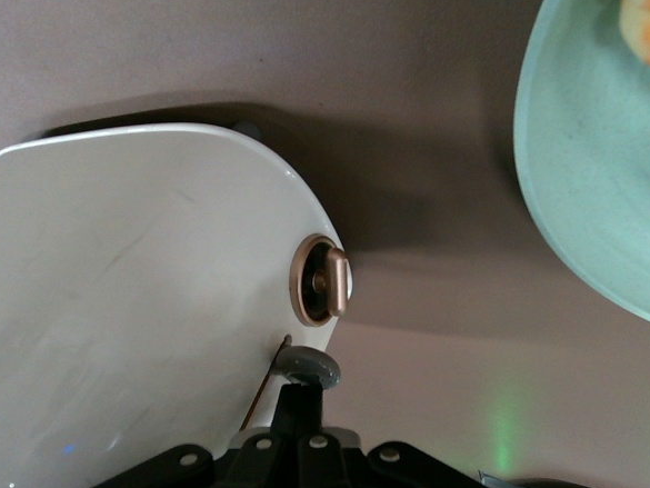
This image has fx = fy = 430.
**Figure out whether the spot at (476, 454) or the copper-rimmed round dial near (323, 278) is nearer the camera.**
The copper-rimmed round dial near (323, 278)

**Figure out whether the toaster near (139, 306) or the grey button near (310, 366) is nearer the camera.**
The toaster

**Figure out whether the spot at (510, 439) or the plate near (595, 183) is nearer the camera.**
The plate near (595, 183)

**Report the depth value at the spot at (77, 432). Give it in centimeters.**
11 cm

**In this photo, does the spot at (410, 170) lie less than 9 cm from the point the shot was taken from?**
No

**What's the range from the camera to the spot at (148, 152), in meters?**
0.17 m

